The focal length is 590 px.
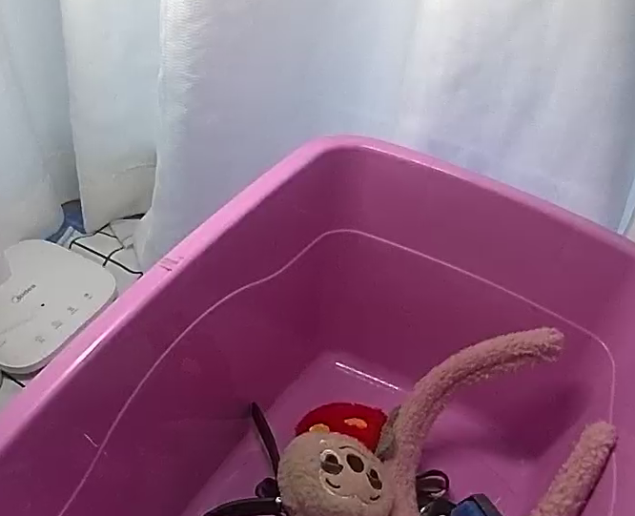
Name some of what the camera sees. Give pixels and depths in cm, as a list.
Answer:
- bin (406, 192): 37.9 cm
- plush (335, 478): 31.9 cm

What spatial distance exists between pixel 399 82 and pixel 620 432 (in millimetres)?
257

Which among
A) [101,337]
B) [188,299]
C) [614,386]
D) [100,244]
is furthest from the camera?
[100,244]

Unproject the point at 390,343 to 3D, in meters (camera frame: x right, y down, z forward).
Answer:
(0.057, 0.064, 0.445)

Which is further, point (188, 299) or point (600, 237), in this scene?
point (600, 237)

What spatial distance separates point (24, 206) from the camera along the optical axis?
523 mm

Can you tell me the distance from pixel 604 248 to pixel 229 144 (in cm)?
24.3

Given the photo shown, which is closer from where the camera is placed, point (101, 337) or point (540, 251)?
point (101, 337)

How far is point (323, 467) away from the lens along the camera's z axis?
0.322 meters

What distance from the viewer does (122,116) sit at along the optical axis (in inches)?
19.70

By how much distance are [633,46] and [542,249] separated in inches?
5.52

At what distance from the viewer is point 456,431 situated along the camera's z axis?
43.1 centimetres

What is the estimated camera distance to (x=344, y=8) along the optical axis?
37.7cm

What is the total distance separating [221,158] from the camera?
1.237 ft

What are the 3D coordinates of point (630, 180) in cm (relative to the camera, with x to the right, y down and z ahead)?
(19.0, -5.1, 31.6)

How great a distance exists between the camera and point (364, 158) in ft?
1.239

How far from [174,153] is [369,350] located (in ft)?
0.700

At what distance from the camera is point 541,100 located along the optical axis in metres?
0.319
